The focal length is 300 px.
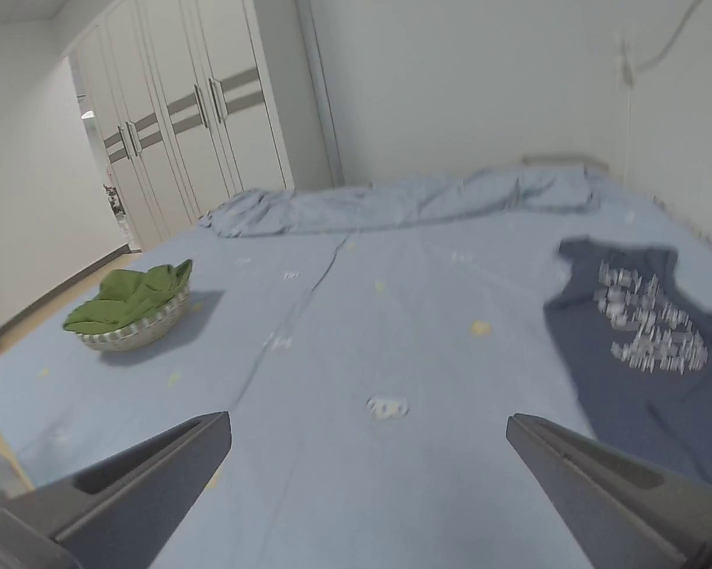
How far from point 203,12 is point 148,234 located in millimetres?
1616

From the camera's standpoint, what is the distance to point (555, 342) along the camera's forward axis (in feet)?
1.250

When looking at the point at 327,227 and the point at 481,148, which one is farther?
the point at 481,148

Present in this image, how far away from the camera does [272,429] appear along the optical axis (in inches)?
13.72

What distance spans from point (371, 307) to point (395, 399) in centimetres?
21.2

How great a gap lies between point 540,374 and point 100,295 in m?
0.830

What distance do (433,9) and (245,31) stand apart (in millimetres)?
1023

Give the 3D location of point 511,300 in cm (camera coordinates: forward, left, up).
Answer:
(48.5, -26.7, -3.0)

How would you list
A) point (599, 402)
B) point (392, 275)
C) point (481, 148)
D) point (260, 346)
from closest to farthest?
point (599, 402)
point (260, 346)
point (392, 275)
point (481, 148)

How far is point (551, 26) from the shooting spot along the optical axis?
3.732ft

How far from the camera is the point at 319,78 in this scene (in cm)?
164.0

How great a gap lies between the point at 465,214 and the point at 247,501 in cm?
85.7

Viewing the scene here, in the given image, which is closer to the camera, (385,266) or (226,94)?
(385,266)

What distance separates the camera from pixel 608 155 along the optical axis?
139.4cm

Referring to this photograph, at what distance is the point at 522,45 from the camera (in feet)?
4.104

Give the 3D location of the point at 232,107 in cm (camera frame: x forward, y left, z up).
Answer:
(137.9, 65.1, 92.0)

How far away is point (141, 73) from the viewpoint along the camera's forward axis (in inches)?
54.26

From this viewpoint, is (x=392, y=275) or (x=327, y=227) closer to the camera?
(x=392, y=275)

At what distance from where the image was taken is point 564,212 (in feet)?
2.567

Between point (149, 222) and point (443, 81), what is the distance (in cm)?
223.6

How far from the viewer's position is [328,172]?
193.2 centimetres

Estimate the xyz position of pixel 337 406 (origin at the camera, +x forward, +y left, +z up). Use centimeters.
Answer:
(36.7, 2.3, -15.3)

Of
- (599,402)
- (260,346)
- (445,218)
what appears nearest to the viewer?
(599,402)
